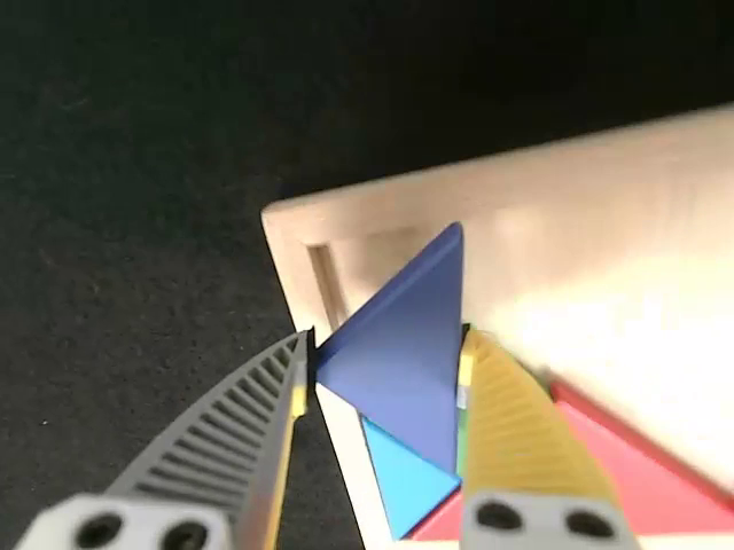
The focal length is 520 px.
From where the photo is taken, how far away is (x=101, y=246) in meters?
0.138

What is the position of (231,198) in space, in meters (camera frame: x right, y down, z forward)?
(-0.030, -0.017, 0.128)

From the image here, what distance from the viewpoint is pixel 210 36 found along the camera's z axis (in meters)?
0.114

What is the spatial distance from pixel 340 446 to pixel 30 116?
116 mm

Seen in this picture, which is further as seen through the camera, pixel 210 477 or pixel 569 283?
pixel 569 283

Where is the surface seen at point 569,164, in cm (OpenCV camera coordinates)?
(4.5, -2.2, 11.0)

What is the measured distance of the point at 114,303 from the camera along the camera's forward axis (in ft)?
0.474

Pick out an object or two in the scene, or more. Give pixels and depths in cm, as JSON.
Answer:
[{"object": "blue triangle", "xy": [401, 332], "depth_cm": 11.3}]

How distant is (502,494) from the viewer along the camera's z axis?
0.258 feet

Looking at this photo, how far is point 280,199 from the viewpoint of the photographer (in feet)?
0.413

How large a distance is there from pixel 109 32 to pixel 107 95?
0.014 metres

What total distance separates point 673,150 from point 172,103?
0.359ft

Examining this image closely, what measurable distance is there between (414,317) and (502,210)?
32 mm

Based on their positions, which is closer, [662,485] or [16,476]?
[662,485]

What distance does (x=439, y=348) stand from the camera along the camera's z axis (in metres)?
0.114

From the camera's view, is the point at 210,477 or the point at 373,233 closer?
the point at 210,477

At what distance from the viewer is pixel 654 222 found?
116 mm

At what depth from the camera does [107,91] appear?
121 millimetres
